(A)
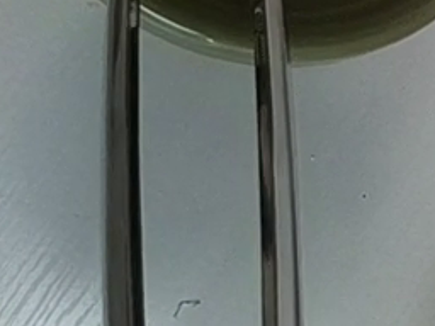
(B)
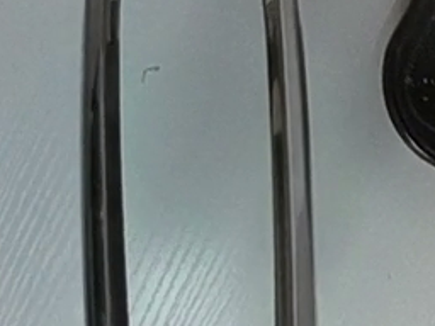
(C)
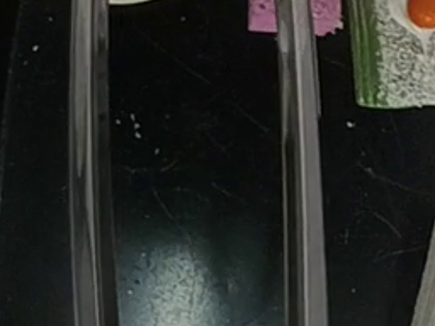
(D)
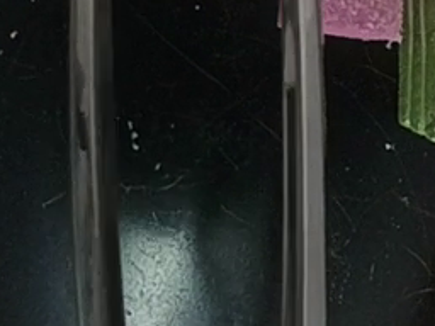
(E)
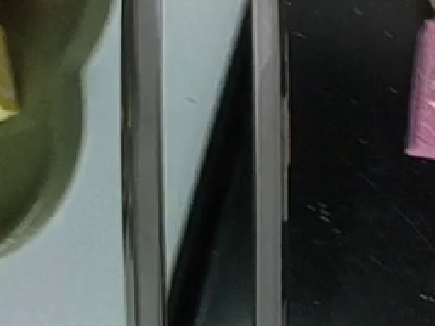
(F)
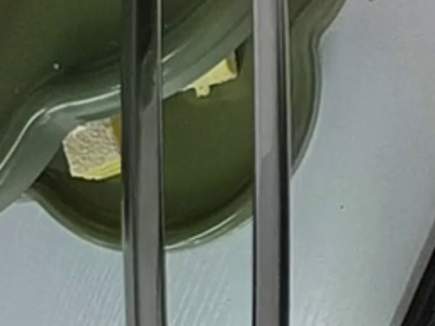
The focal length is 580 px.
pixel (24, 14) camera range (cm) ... 17
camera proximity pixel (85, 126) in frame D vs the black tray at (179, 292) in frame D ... pixel (85, 126) in frame D
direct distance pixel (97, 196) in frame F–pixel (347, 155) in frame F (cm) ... 13
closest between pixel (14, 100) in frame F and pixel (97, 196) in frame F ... pixel (14, 100) in frame F
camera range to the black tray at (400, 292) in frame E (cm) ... 30
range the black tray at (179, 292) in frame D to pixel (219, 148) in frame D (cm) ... 5
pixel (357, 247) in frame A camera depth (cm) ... 19
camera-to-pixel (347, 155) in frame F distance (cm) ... 27
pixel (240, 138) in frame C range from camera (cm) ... 21
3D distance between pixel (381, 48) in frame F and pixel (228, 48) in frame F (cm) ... 15
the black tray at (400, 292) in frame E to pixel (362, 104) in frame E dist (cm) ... 10
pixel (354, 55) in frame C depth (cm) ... 21
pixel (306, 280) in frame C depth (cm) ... 8
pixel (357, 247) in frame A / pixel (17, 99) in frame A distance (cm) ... 12
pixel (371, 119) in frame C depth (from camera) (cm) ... 21
